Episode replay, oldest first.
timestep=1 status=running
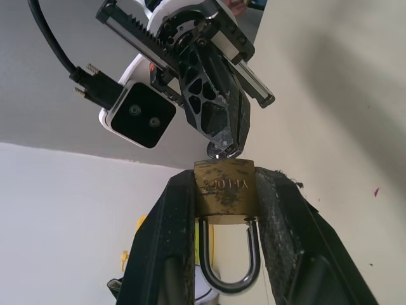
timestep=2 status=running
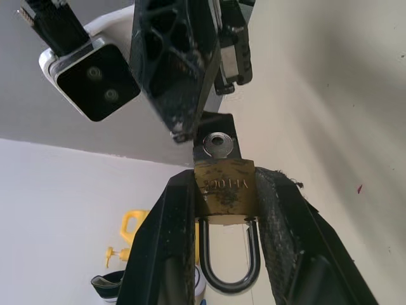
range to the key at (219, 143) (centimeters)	11.8
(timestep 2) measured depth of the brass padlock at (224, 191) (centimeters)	8.9
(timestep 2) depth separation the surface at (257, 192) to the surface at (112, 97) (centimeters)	6.8
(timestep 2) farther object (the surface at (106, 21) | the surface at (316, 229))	surface at (106, 21)
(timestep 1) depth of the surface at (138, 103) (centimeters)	18.0
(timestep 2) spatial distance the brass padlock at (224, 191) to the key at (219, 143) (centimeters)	3.4
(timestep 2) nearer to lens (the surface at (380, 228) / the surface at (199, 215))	surface at (199, 215)
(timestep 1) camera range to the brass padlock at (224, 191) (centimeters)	9.0
